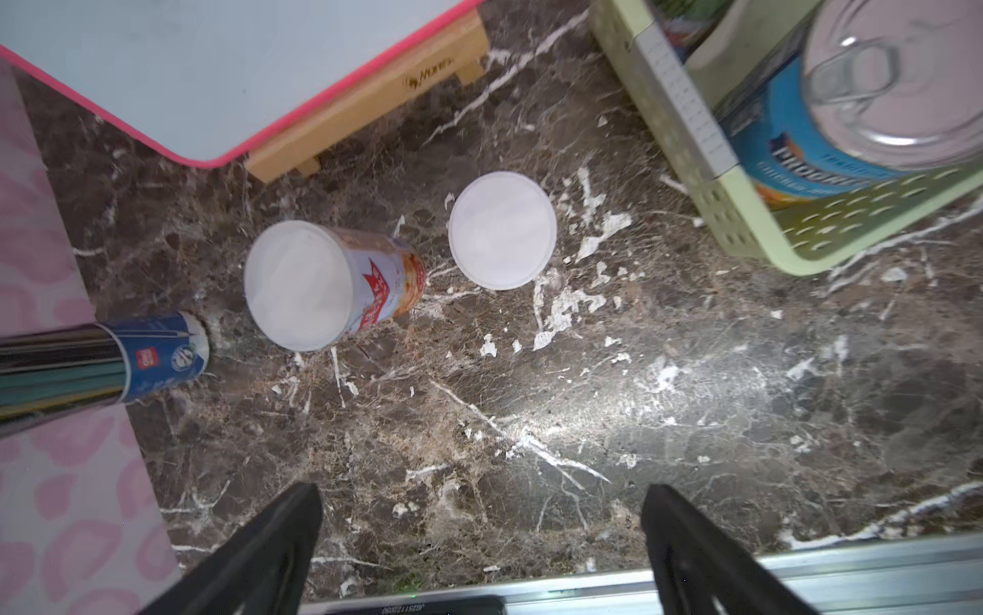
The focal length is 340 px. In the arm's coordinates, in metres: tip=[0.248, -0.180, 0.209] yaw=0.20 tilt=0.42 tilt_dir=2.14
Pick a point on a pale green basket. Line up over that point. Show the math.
Pale green basket: pixel (810, 236)
Going straight down, the gripper lands at: (518, 351)
Error right in the picture ≈ 0.169 m
Error up in the picture ≈ 0.079 m
Picture right, in the arm's axes = (cos(yaw), sin(yaw)) = (cos(0.20), sin(0.20)) = (0.980, 0.199)
Picture up, in the arm's axes = (-sin(yaw), cos(yaw)) = (-0.199, 0.980)
Move = error right · picture right + error up · picture up = 0.169 · (0.980, 0.199) + 0.079 · (-0.199, 0.980) = (0.150, 0.111) m
Goal = tip + move = (0.248, -0.180) + (0.150, 0.111) = (0.398, -0.069) m
Length of the move = √(0.150² + 0.111²) = 0.187 m
Lined up before the move (within 0.02 m)? 0.187 ≥ 0.02, so no
